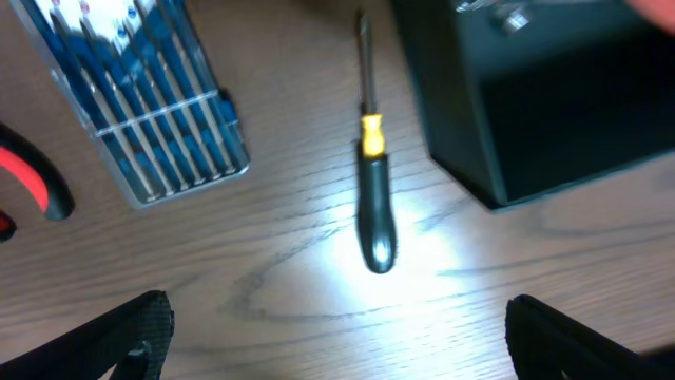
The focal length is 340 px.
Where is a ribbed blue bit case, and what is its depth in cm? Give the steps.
Location: (158, 106)
Endpoints: (77, 115), (200, 44)
Size in the image = sqrt((200 - 77)**2 + (115 - 44)**2) = 142 px
Physical size ~ 7.2 cm
Depth = focal length * physical size / size in the image = 340 * 7.2 / 142 = 17.2 cm
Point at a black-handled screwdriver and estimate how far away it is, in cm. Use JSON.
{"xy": [371, 195], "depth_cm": 20.1}
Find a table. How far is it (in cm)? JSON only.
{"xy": [264, 280], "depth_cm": 23.2}
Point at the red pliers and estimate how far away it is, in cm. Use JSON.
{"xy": [34, 189], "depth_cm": 18.8}
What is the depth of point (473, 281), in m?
0.244
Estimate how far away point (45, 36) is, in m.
0.166
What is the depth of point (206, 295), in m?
0.233
